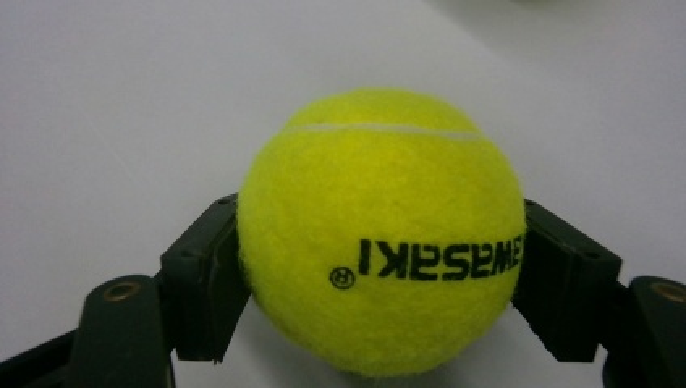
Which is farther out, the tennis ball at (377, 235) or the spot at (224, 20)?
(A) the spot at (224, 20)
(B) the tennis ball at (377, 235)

(A) the spot at (224, 20)

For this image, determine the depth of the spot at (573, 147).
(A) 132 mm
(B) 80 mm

(A) 132 mm

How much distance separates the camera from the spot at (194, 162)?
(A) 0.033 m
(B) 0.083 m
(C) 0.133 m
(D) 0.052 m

(C) 0.133 m

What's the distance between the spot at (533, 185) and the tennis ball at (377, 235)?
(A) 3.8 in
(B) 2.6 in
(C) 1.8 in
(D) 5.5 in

(A) 3.8 in

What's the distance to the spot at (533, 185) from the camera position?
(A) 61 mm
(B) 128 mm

(B) 128 mm

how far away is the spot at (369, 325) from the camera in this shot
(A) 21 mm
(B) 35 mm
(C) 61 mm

(C) 61 mm

